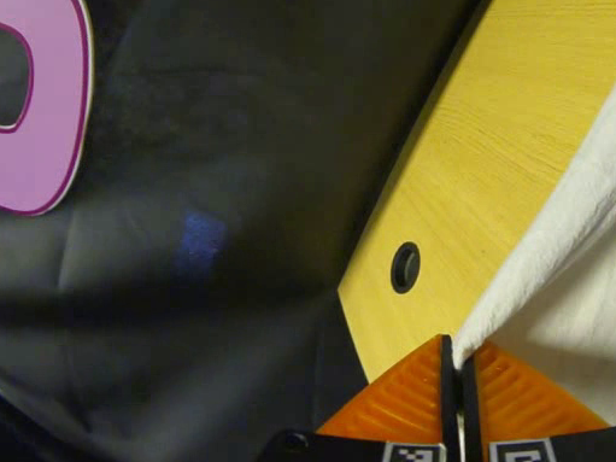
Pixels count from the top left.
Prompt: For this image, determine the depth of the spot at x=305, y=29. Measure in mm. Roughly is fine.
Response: About 330 millimetres.

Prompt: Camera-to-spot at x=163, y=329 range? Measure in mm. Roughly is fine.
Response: About 452 millimetres.

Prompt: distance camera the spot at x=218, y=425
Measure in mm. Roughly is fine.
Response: About 511 millimetres.

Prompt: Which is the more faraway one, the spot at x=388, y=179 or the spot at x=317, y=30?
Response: The spot at x=388, y=179.

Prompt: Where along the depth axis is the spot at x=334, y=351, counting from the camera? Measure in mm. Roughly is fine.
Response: About 517 millimetres.

